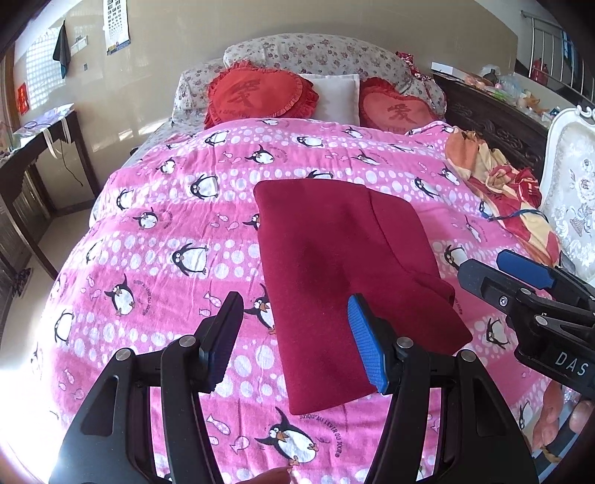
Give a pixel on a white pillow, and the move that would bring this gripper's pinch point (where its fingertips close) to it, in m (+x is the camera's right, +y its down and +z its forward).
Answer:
[335,95], offset (0.156, -0.600, 0.605)

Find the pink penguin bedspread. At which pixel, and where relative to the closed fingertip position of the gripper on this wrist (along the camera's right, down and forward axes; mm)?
[167,238], offset (-182, -42, 165)

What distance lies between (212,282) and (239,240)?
7.3 cm

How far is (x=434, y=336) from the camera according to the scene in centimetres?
14.3

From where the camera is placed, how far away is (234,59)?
2.367 ft

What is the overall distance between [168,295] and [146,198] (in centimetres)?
20.7

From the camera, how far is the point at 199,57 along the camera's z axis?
0.829m

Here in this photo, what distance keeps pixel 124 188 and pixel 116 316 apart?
286 millimetres

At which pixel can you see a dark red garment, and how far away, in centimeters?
(346,268), 20.8 centimeters

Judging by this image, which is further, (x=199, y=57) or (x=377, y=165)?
(x=199, y=57)

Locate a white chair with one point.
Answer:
[573,186]

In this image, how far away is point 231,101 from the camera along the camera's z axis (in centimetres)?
68.4

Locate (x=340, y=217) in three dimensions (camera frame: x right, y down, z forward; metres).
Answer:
(0.048, -0.028, 0.236)

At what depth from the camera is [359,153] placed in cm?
39.5

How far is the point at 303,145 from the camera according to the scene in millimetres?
416

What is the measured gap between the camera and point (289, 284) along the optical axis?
191 millimetres

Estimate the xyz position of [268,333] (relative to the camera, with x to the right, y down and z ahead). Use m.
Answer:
(-0.027, 0.093, 0.223)

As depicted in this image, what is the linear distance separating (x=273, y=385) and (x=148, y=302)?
175mm

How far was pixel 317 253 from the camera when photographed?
21.0cm

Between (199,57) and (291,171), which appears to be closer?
(291,171)

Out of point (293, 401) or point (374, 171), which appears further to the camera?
point (374, 171)
